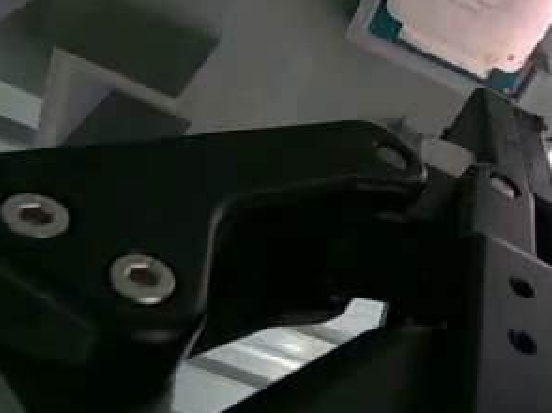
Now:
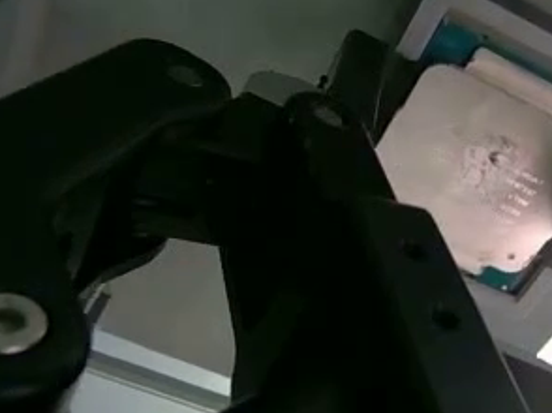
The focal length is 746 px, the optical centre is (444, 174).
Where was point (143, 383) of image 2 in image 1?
hidden
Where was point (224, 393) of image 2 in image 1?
hidden
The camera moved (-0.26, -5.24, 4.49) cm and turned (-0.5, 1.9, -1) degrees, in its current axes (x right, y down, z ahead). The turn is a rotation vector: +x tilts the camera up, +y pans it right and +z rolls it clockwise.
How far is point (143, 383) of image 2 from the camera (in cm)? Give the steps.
Match in image 1: hidden, so can't triangulate
Depth by eye ~ 22.3 cm
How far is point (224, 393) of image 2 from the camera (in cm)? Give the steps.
Match in image 1: hidden, so can't triangulate
Depth by eye ~ 22.3 cm
